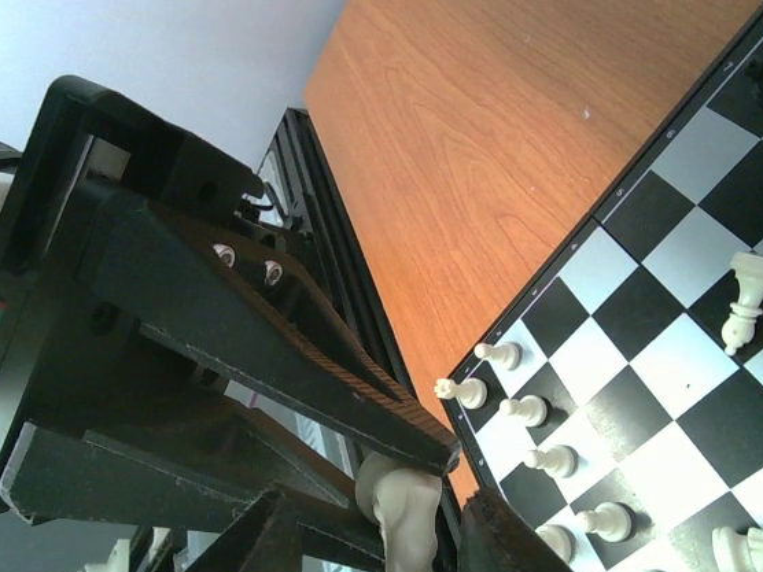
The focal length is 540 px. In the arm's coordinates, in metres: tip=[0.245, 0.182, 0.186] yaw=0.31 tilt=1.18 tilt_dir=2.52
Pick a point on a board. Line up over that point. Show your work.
Board: pixel (688, 432)
Going straight down, the gripper lands at: (400, 519)
Error right in the picture: about -0.022 m, after correcting for the viewing angle (in raw pixels, the point is right of the landing spot)
Error up in the picture: about 0.039 m
Picture right, in the arm's axes = (cos(yaw), sin(yaw)) = (cos(0.31), sin(0.31)) = (0.952, 0.305)
Picture up, in the arm's axes = (-sin(yaw), cos(yaw)) = (-0.305, 0.952)
Move = error right * picture right + error up * picture up = -0.022 * (0.952, 0.305) + 0.039 * (-0.305, 0.952) = (-0.033, 0.030) m
Target = tip + move = (0.245, 0.182) + (-0.033, 0.030) = (0.212, 0.212) m
Distance to move = sqrt((-0.033)^2 + 0.030^2) = 0.045 m
Lined up before moving (within 0.02 m)? 0.045 >= 0.02, so no
